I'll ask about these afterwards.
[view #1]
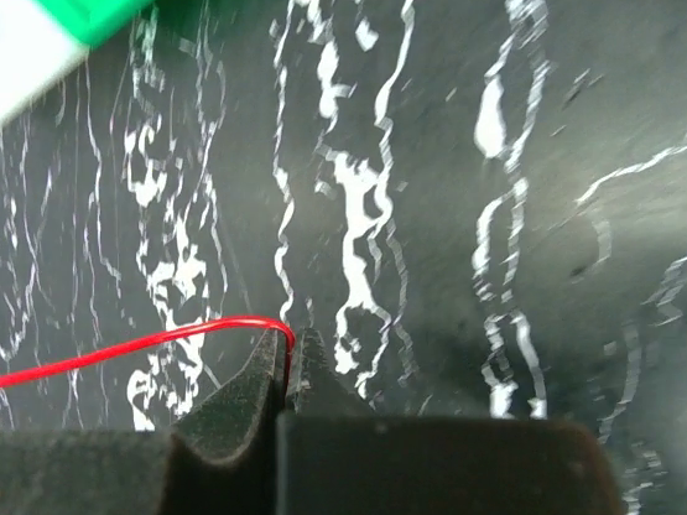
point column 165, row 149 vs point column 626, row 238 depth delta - 10 cm
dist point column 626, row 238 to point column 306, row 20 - 15 cm
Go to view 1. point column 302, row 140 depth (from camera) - 23 cm
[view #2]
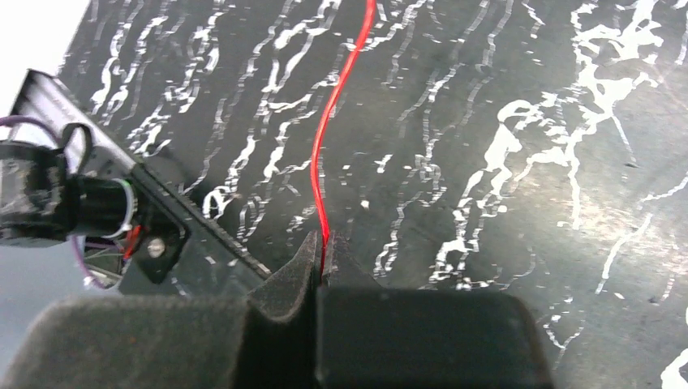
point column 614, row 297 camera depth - 20 cm
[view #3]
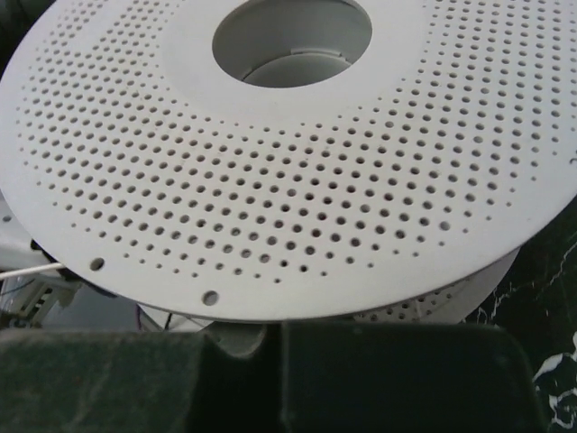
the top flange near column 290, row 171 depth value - 10 cm
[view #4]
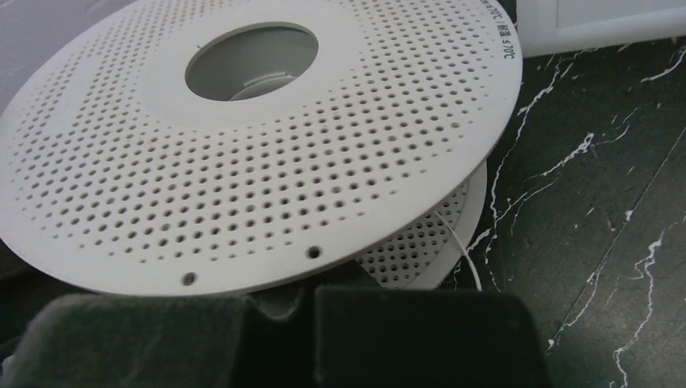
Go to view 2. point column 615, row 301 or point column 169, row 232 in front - point column 615, row 301
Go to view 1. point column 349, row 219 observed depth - 22 cm
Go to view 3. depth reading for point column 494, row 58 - 11 cm
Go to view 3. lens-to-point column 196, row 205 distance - 10 cm
